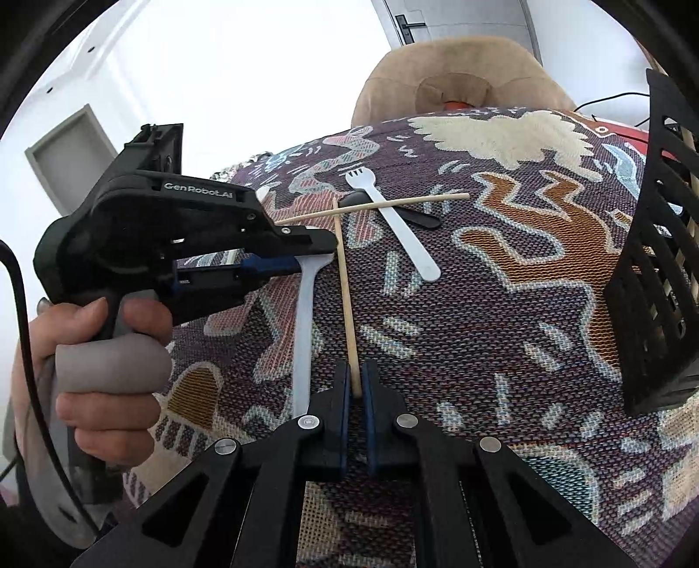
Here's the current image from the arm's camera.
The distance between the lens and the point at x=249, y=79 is forty-six inches.
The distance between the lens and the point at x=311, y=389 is five inches.
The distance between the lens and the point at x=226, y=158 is sixty-six inches.
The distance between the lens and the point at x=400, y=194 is eight inches.
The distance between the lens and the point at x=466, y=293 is five inches.
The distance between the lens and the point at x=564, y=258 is five inches.
